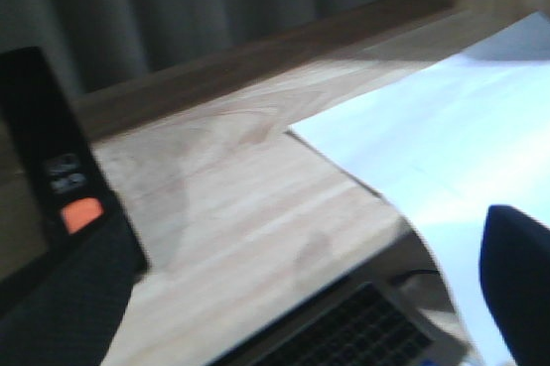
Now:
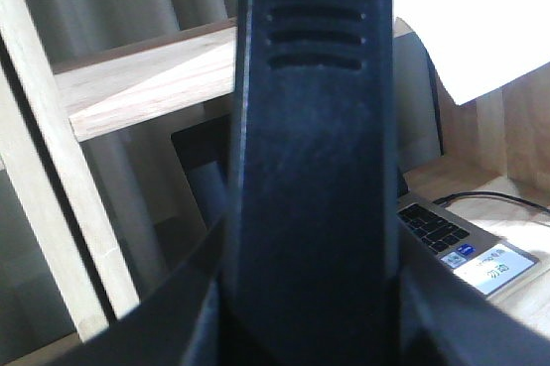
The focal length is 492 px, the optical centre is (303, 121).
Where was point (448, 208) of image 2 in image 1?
[403, 288]
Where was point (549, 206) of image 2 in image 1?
hidden
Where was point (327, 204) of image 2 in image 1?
moved
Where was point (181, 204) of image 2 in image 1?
hidden
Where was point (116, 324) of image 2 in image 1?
on the gripper
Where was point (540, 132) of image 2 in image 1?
hidden
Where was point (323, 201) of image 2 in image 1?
moved
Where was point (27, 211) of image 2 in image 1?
out of view
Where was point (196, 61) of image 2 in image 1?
hidden
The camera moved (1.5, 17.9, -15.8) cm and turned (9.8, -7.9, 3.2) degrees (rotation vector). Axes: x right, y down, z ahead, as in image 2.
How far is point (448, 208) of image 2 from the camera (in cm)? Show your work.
Same point in image 1: (403, 288)
Lens distortion: small
With the camera's turn undone = (403, 288) rotated by (-9.8, 7.9, -3.2) degrees = (500, 390)
Parallax in y = 390 - 208 = 182 px
Pixels from centre = 390 - 121 = 269 px
Depth = (focal length × move down - pixels from centre × move ahead) / parallax = (492 × 17.9 - 269 × (-15.8)) / 182 = (8806.8 - (-4250.2)) / 182 = 13057 / 182 = 71.7 cm
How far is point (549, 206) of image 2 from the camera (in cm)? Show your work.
Same point in image 1: hidden, so can't triangulate
Depth by eye ≈ 68.3 cm
